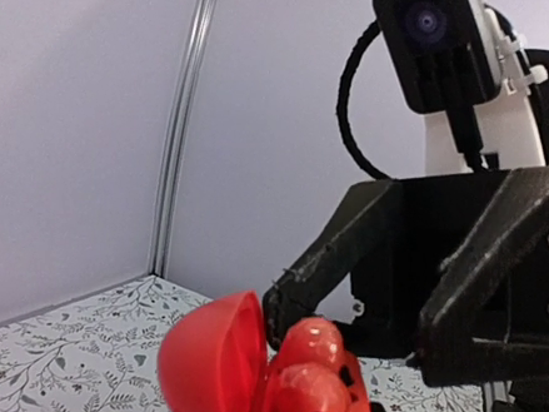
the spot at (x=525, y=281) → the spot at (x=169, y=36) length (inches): 33
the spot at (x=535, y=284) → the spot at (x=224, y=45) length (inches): 33
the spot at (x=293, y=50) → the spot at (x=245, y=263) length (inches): 17
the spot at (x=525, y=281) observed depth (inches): 4
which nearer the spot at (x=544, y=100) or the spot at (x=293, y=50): spot at (x=544, y=100)
